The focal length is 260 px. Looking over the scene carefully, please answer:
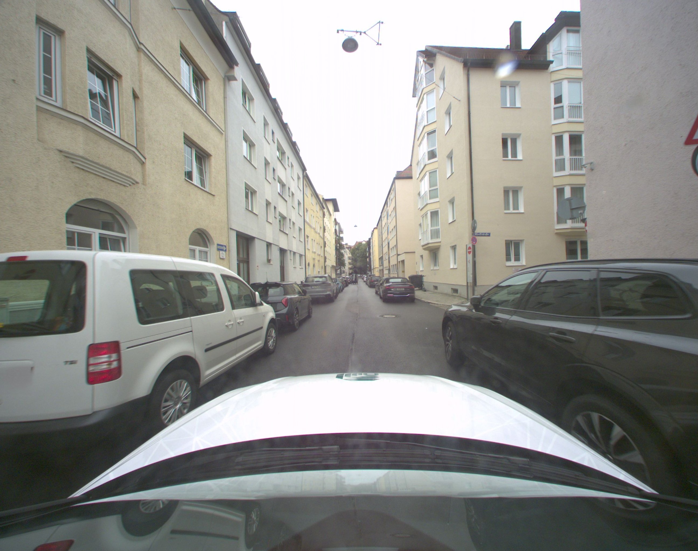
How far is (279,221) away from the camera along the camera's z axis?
19.8 m

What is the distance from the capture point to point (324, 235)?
49.1 metres

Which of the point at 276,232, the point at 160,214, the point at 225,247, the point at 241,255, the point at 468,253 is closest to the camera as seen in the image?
the point at 160,214

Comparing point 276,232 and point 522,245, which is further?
point 276,232

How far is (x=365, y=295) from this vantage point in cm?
2130

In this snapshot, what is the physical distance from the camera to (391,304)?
13.4 meters

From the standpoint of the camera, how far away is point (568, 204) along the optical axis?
6.98 metres

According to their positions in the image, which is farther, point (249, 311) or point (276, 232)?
point (276, 232)

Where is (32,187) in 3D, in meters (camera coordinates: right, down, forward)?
(-5.91, -1.56, 4.80)

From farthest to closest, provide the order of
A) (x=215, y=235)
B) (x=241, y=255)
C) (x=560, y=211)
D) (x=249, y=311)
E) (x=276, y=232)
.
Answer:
(x=276, y=232) → (x=241, y=255) → (x=215, y=235) → (x=560, y=211) → (x=249, y=311)

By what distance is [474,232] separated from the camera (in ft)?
42.5

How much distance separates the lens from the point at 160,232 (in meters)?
7.91

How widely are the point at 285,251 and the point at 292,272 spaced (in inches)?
84.8

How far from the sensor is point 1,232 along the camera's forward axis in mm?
4352

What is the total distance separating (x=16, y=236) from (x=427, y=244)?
1832 cm

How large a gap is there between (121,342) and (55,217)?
5.24 m

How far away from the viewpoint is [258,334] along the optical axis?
4.71m

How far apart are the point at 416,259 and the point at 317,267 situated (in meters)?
17.9

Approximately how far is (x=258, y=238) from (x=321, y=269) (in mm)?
26595

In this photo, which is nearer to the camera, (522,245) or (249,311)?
(249,311)

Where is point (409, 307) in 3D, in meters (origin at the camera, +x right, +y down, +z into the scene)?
(2.52, 1.50, 11.77)

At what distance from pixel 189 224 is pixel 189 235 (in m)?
0.36

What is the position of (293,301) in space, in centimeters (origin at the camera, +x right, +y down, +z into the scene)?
(-167, 75, 729)
